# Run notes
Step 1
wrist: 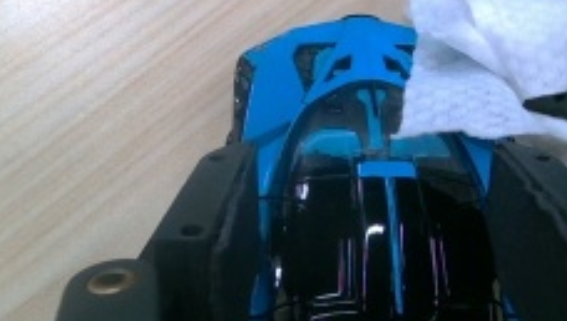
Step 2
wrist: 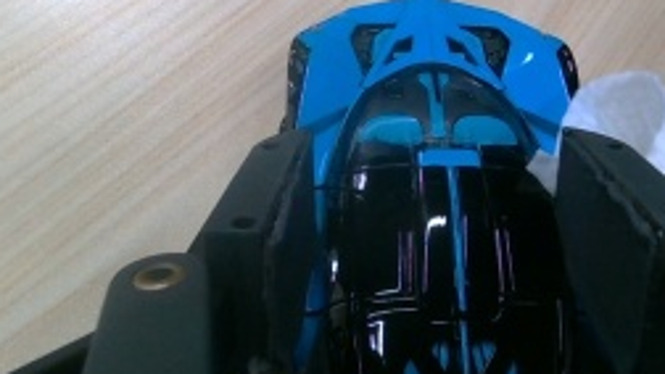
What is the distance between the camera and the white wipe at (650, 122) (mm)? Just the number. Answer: 91
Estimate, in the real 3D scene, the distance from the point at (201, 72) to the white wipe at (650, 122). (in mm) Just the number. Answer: 113
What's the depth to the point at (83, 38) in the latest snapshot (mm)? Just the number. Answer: 164
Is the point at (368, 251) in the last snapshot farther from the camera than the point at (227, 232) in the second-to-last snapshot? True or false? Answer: true
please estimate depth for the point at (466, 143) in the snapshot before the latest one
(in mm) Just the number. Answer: 120
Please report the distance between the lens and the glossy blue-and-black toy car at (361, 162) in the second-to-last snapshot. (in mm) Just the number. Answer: 106
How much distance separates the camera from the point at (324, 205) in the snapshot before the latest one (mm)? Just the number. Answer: 103
